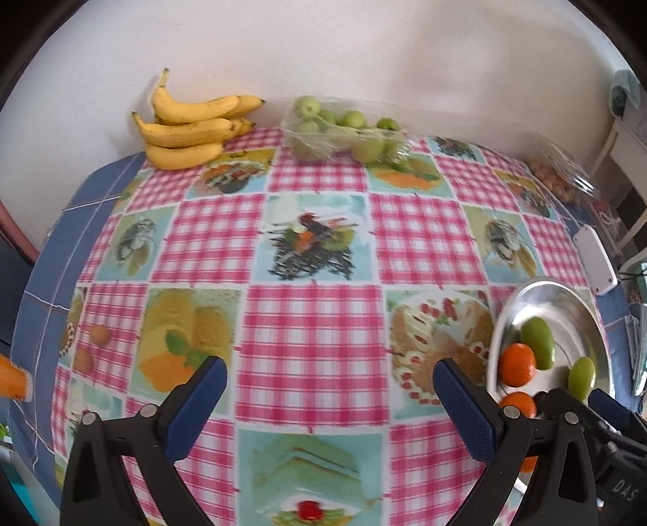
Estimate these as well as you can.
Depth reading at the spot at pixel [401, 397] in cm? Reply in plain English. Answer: It's 18.1 cm away.
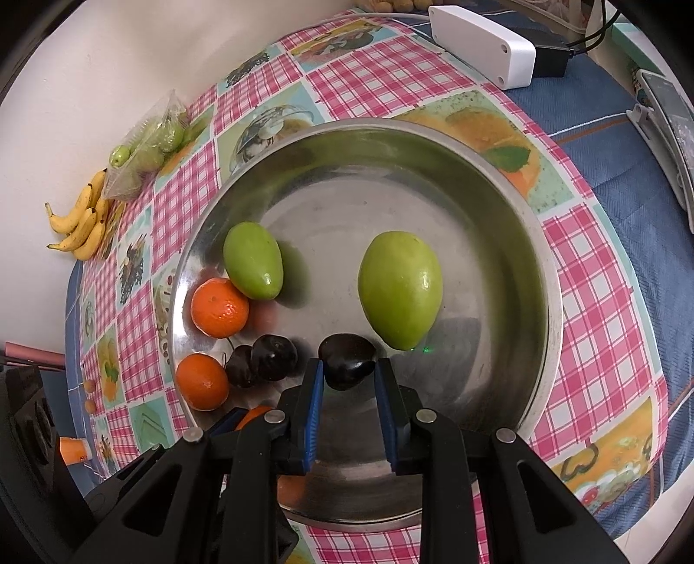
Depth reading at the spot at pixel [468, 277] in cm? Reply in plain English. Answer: It's 12.8 cm away.
